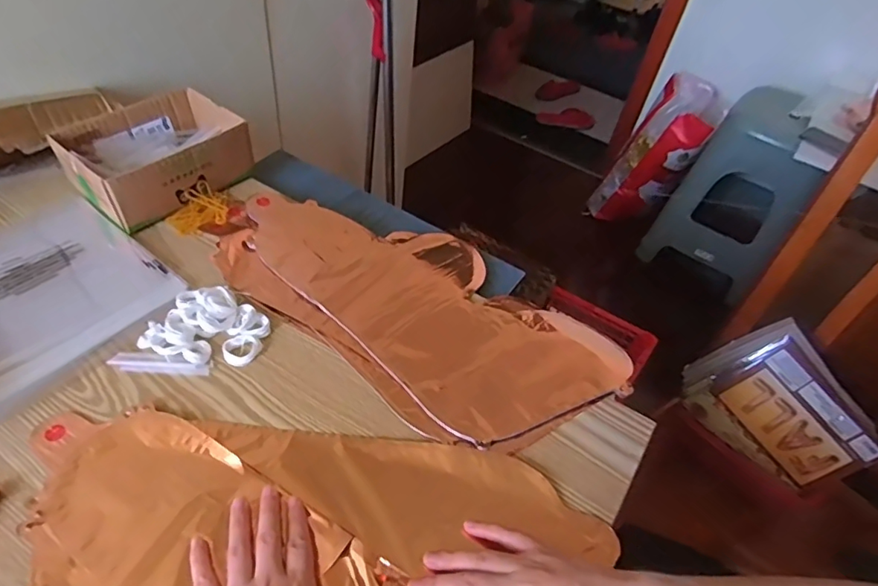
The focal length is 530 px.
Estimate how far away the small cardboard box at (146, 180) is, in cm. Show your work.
Edges: (78, 191), (243, 118)
True span ~ 21.4 cm
Span in the image = sqrt((243 - 78)**2 + (191 - 118)**2) = 180 px
Depth = focal length * true span / span in the image = 530 * 21.4 / 180 = 63.0 cm
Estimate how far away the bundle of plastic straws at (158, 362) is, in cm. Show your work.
Edges: (107, 360), (209, 366)
True span ~ 9.3 cm
Span in the image = sqrt((209 - 107)**2 + (366 - 360)**2) = 102 px
Depth = focal length * true span / span in the image = 530 * 9.3 / 102 = 48.3 cm
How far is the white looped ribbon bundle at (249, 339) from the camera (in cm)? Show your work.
Edges: (258, 310), (231, 365)
True span ~ 5.8 cm
Span in the image = sqrt((258 - 231)**2 + (365 - 310)**2) = 61 px
Depth = focal length * true span / span in the image = 530 * 5.8 / 61 = 50.4 cm
